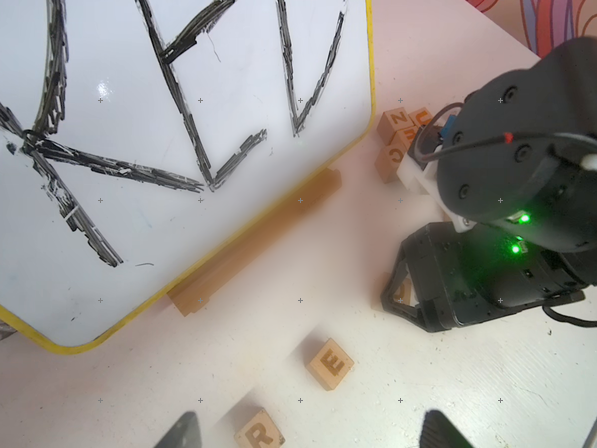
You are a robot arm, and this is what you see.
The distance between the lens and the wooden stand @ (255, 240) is 0.302 metres.
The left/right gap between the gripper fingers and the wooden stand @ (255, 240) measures 0.048 metres left.
